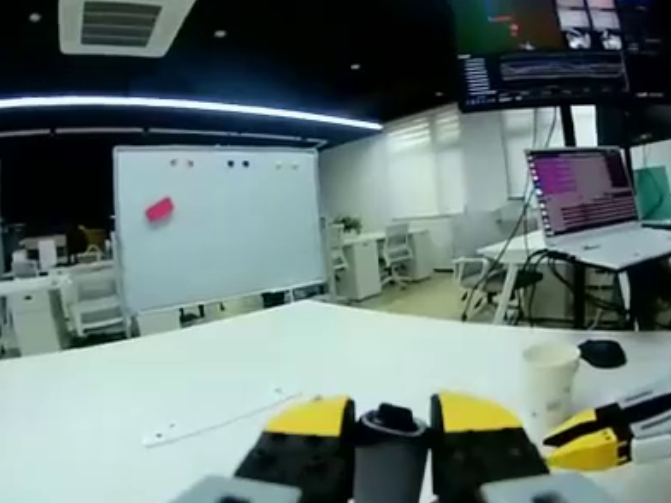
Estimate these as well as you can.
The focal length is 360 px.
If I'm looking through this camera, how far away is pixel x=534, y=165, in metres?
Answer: about 0.735 m
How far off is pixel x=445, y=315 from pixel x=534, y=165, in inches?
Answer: about 104.1 in
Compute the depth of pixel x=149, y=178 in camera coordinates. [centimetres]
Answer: about 117.1 cm
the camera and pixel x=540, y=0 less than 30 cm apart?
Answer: no
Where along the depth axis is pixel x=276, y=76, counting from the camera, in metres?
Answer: about 3.709 m
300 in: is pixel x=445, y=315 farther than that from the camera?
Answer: no
